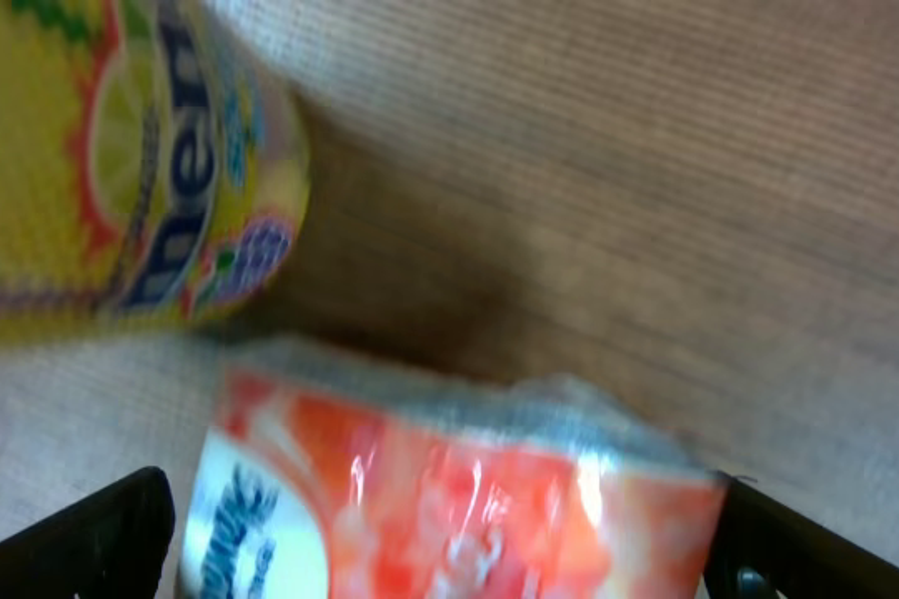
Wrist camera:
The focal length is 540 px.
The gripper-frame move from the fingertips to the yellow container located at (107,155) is 28 mm left, 63 mm up and 24 mm back.
